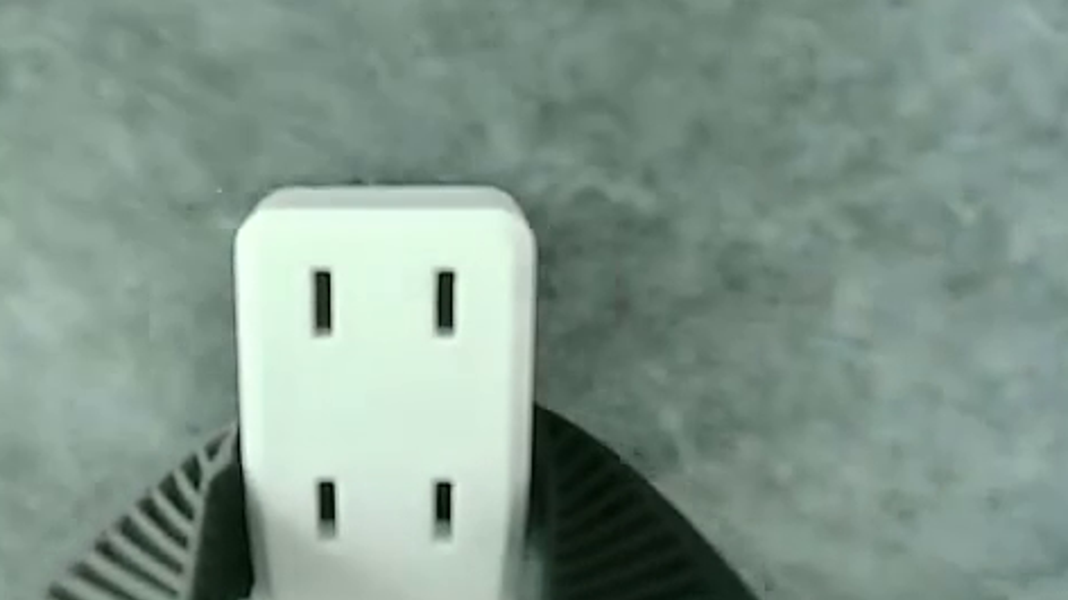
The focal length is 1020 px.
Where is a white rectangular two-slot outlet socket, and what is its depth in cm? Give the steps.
Position in the image: (385, 300)
Edges: (243, 439), (530, 439)
Span in pixels = 530 - 243 = 287 px
True span ≈ 2.9 cm
Depth = focal length * true span / span in pixels = 1020 * 2.9 / 287 = 10.3 cm
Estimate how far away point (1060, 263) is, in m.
0.129
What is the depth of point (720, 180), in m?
0.122
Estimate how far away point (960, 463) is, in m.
0.135
